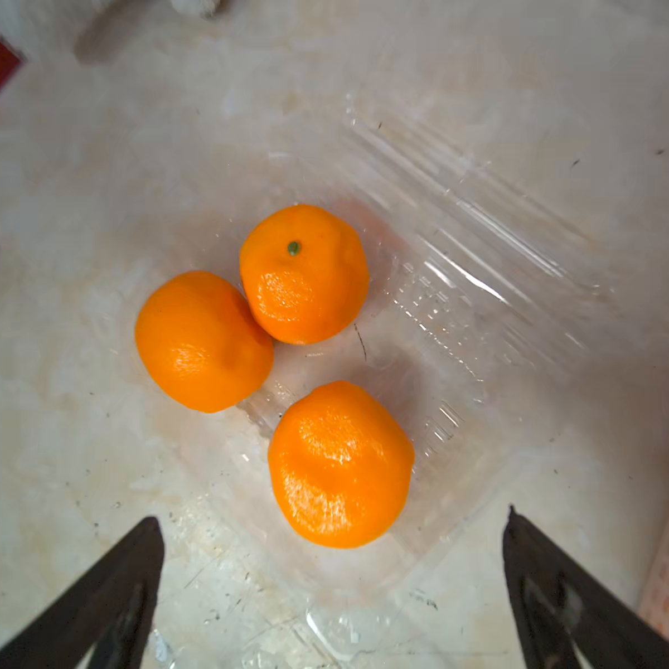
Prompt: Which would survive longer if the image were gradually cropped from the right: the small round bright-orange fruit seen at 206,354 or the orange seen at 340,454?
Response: the small round bright-orange fruit

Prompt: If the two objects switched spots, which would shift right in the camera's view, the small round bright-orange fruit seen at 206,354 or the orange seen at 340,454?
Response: the small round bright-orange fruit

